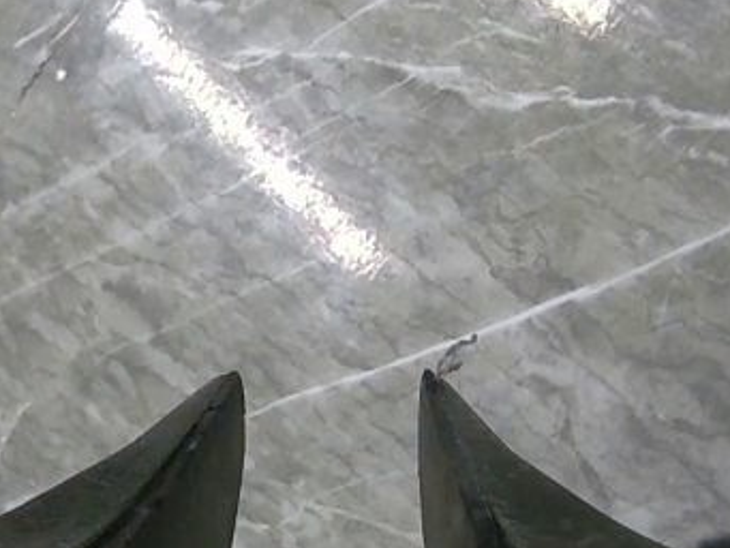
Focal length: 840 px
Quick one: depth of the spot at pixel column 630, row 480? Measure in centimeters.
24.9 cm.

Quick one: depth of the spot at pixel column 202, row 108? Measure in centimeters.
28.4 cm.

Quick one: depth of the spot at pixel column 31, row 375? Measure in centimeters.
32.4 cm.

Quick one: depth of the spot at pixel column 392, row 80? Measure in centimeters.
26.0 cm.

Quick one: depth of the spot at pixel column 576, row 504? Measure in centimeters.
8.9 cm.

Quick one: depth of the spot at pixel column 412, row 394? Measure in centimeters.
27.0 cm.

